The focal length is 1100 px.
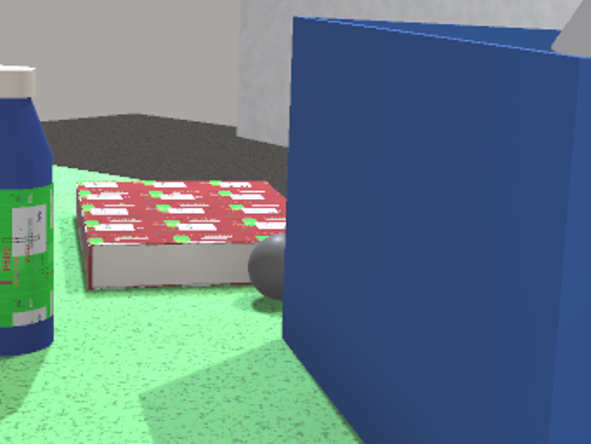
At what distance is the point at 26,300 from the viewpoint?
555 mm

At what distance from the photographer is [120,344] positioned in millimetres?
579

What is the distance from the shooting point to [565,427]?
29.9 cm

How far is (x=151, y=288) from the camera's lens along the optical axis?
2.244 feet

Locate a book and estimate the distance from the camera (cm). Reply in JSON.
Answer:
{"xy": [174, 231], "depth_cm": 71.5}

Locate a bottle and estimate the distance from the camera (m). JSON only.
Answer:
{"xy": [4, 219], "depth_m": 0.542}
